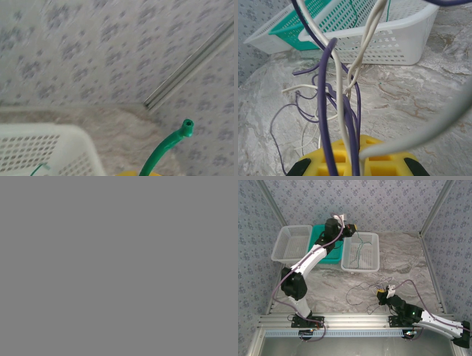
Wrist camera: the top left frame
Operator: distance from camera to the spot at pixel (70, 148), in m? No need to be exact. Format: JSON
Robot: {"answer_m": 0.40}
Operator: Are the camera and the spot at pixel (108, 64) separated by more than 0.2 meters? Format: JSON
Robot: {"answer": true}
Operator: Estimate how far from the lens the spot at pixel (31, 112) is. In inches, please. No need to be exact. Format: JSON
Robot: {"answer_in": 20}
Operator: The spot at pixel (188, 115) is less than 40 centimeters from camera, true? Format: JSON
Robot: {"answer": false}
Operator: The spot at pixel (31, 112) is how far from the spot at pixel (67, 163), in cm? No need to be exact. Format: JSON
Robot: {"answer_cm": 17}
